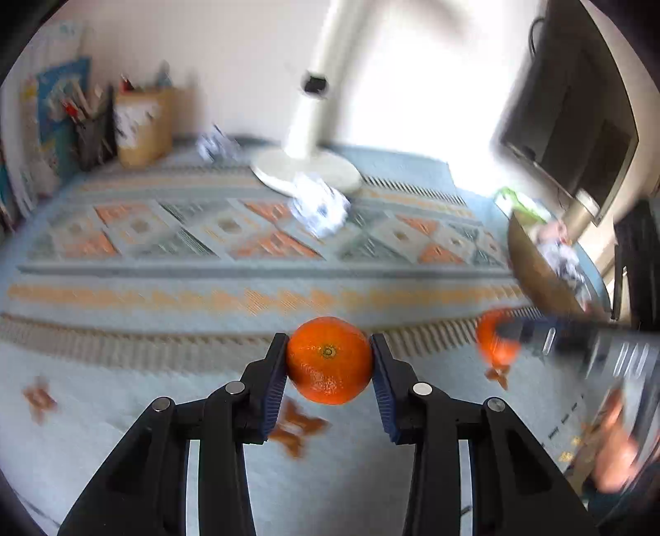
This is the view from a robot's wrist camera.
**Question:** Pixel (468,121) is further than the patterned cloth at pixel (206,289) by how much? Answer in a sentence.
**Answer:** Along the optical axis, pixel (468,121) is offset behind the patterned cloth at pixel (206,289) by 8.8 inches.

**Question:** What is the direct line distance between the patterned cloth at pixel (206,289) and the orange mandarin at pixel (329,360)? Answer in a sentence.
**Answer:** Taking depth into account, the patterned cloth at pixel (206,289) and the orange mandarin at pixel (329,360) are 5.4 inches apart.

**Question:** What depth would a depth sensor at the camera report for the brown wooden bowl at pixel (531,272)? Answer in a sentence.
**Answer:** Measured from the camera, the brown wooden bowl at pixel (531,272) is 10.1 inches away.

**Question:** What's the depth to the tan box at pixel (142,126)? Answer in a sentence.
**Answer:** By my estimate, the tan box at pixel (142,126) is 9.4 inches from the camera.

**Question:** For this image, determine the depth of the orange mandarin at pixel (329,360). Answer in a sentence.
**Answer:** The camera sees the orange mandarin at pixel (329,360) at a depth of 3.7 inches.

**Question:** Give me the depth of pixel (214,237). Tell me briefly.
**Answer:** The picture puts pixel (214,237) at a depth of 9.0 inches.

